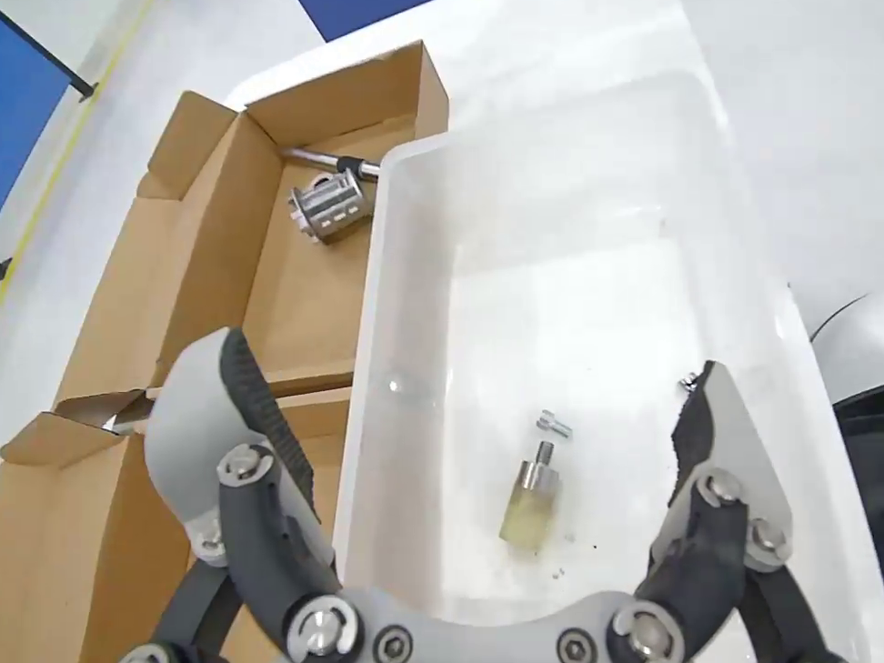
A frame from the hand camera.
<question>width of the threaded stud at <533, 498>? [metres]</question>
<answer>0.025</answer>
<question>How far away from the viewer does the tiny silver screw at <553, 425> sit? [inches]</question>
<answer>10.7</answer>
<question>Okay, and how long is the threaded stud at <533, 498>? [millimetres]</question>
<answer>64</answer>
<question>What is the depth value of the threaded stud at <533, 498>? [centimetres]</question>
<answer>24.3</answer>
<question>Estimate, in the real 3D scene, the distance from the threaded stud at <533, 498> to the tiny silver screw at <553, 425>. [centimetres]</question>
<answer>4.9</answer>
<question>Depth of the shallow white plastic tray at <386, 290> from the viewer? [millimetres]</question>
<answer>257</answer>
